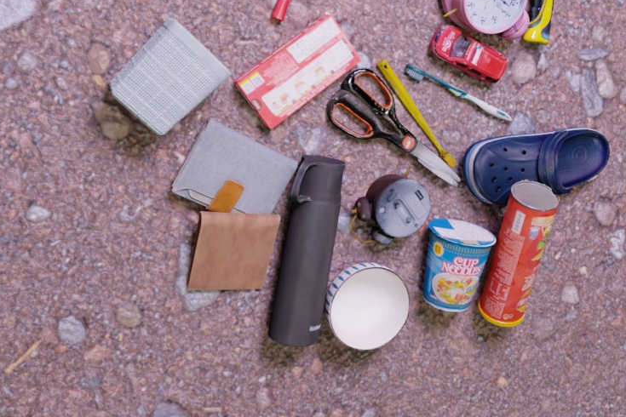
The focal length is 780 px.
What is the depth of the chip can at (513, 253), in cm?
112.3
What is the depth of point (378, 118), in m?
1.071
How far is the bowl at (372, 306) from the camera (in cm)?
107.4
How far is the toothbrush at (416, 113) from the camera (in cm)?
109.7
